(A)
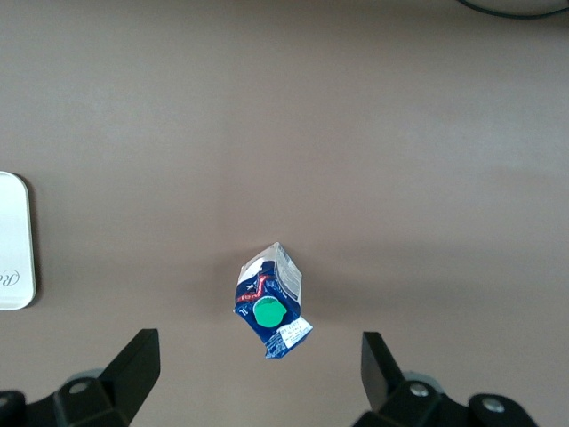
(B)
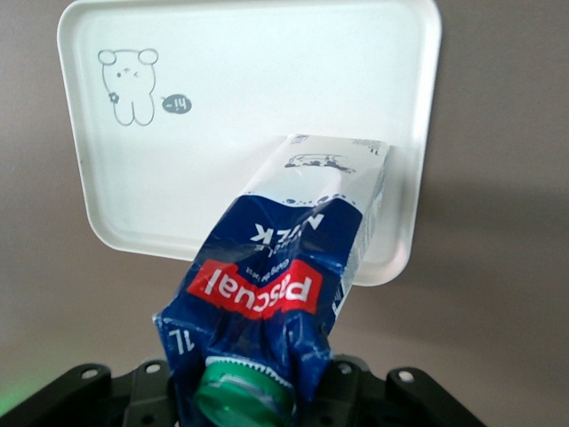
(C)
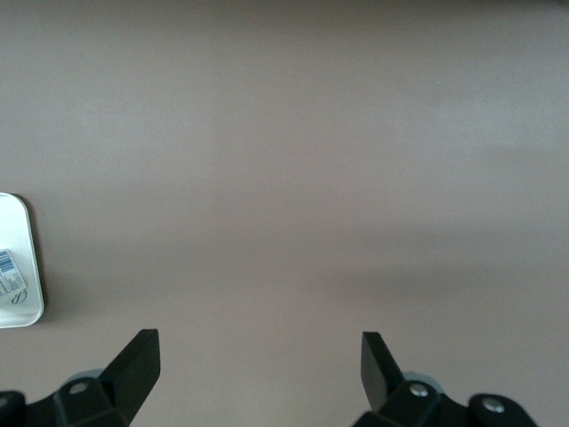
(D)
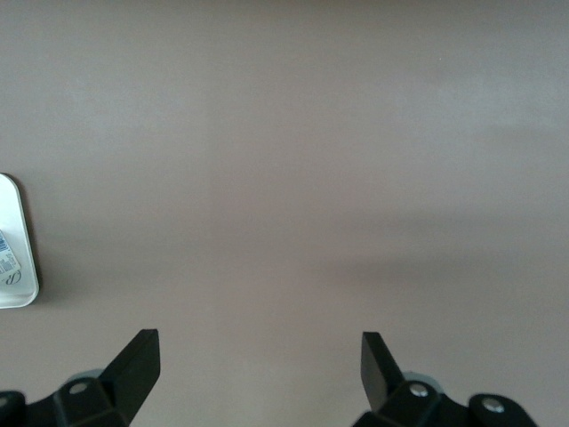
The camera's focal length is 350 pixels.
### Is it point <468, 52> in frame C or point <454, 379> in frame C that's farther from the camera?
point <454, 379> in frame C

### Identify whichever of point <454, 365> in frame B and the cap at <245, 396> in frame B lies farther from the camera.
point <454, 365> in frame B

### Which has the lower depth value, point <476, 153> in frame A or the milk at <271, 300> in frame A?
the milk at <271, 300> in frame A

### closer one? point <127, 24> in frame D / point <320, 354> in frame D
point <127, 24> in frame D

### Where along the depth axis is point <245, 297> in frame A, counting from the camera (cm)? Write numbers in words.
forty centimetres

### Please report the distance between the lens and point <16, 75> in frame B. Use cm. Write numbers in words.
thirty-three centimetres

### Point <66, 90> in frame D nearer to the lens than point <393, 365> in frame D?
no

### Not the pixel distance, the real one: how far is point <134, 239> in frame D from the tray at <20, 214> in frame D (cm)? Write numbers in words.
eighteen centimetres

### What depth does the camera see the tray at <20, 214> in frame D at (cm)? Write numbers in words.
fifty-three centimetres

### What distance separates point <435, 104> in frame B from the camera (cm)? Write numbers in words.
twenty-four centimetres

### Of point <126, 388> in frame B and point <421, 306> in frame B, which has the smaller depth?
point <126, 388> in frame B

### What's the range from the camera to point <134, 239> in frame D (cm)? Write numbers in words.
fifty-six centimetres

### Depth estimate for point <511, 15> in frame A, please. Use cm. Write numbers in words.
fifty-three centimetres

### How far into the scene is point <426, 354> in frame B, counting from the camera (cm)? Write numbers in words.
thirty centimetres

